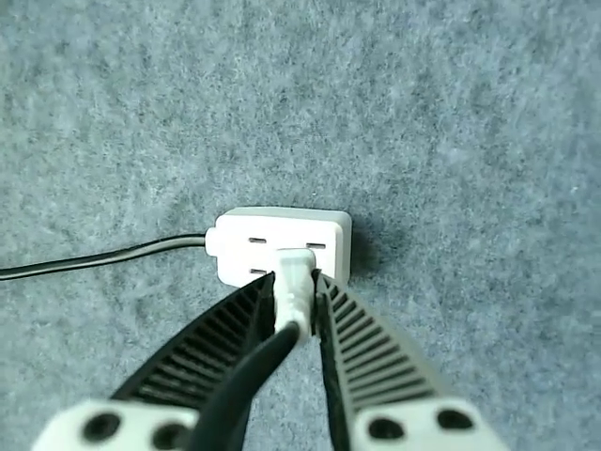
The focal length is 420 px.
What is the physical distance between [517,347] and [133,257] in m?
0.16

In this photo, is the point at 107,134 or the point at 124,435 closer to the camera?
the point at 124,435

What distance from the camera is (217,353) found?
0.10 meters

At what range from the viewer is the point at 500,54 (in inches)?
5.69

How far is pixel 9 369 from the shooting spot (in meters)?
0.22

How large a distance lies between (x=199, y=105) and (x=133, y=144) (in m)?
0.03

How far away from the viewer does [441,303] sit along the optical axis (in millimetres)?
167

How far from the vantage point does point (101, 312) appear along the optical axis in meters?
0.20

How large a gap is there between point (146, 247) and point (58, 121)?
0.06 metres

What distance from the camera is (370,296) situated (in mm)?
173

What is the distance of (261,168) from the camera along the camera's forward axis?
16.9cm

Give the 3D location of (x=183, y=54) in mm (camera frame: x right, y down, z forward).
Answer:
(-45, -66, 164)

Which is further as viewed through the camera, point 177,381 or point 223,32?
point 223,32

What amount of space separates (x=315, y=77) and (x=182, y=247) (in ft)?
0.29

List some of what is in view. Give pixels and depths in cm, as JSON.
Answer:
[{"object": "carpet", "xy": [470, 141], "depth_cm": 15.2}, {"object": "outlet block", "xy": [279, 236], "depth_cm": 15.1}, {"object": "white plug", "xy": [296, 274], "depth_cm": 13.0}]

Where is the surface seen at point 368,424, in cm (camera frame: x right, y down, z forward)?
(1.2, 3.4, 7.4)

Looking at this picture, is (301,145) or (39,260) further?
(39,260)

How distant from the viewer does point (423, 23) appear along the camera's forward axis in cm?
14.8
